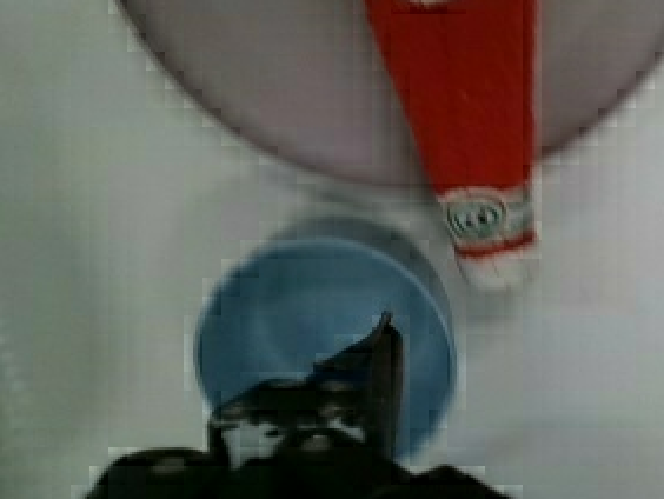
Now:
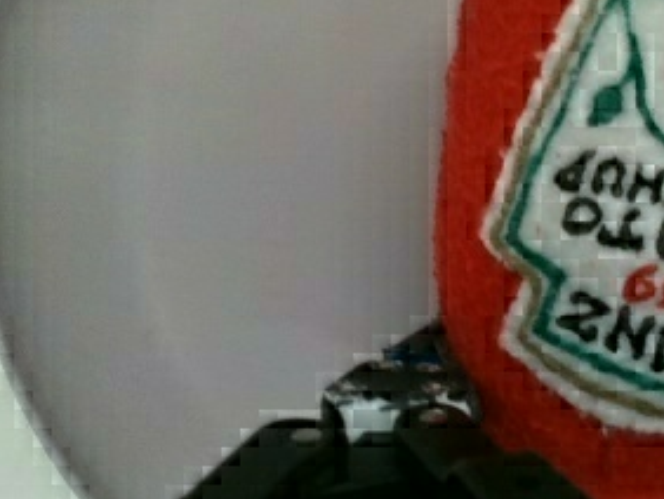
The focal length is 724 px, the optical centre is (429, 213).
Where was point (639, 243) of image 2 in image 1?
out of view
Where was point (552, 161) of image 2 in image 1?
out of view
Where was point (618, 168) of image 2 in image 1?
out of view
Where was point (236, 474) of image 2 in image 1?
on the gripper
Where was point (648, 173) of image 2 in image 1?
out of view
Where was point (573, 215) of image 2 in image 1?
out of view
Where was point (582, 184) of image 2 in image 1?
out of view
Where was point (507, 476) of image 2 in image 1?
on the gripper
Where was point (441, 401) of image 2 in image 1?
on the gripper
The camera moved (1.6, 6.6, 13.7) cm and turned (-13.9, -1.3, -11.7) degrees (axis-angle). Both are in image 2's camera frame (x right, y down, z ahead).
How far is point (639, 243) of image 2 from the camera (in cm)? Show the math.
Match in image 1: out of view, so can't triangulate
Estimated depth ≈ 11.4 cm
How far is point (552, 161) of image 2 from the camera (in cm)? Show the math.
Match in image 1: out of view, so can't triangulate
Estimated depth ≈ 11.4 cm
